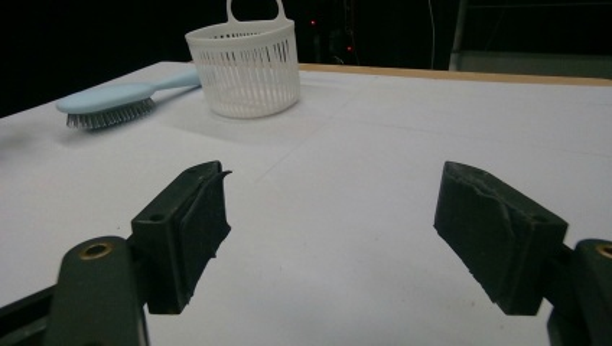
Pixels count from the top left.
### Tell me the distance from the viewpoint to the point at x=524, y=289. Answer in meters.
0.071 meters

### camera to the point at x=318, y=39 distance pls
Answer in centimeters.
193.8 centimeters

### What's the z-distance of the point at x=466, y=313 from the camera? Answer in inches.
5.9 inches

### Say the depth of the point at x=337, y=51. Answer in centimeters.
197.7 centimeters

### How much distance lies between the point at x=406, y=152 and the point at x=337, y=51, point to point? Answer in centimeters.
186.2 centimeters

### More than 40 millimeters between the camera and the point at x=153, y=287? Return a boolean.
True

